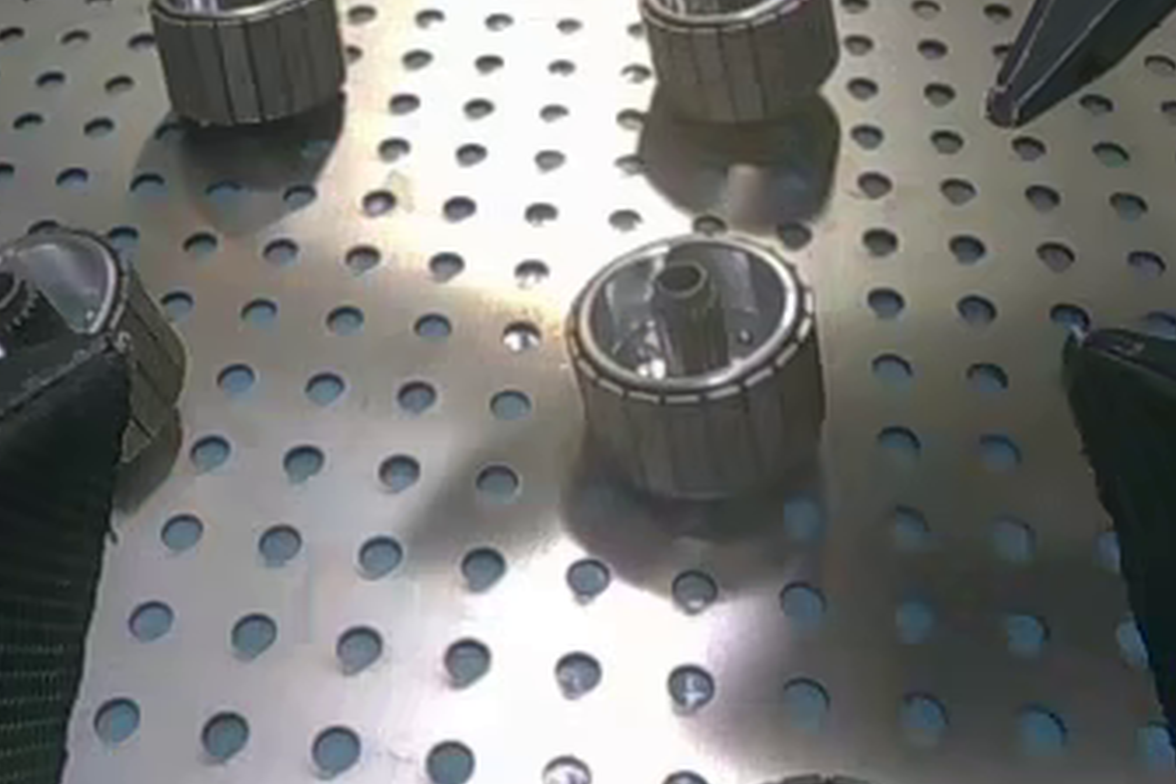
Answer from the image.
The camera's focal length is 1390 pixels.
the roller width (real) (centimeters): 3.3
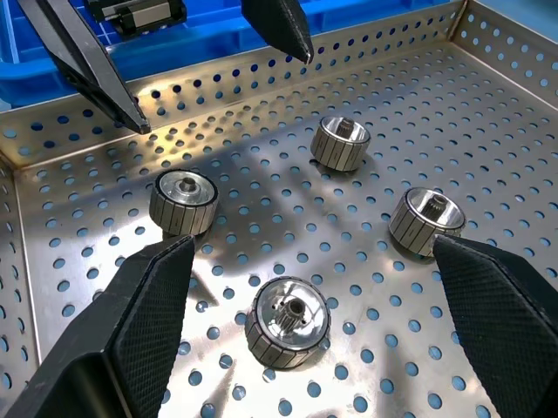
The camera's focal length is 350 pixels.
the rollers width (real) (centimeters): 3.3
